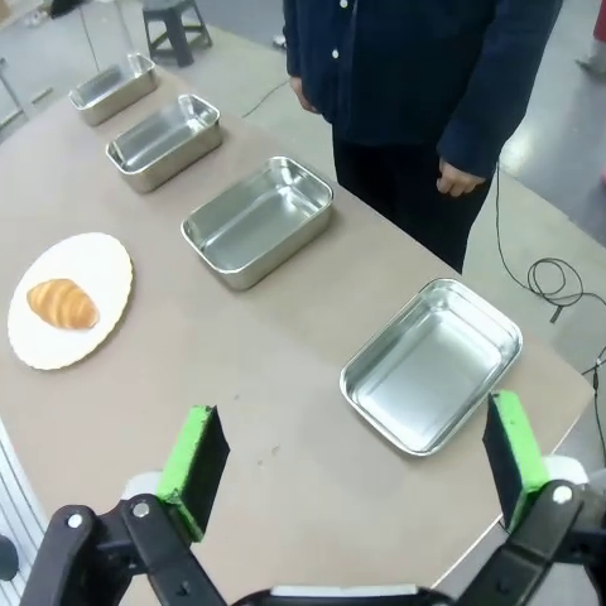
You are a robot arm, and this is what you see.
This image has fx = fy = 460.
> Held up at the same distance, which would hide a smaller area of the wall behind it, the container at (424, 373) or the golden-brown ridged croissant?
The golden-brown ridged croissant
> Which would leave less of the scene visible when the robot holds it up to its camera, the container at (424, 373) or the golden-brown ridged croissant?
The container
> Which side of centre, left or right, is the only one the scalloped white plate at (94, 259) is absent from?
Right
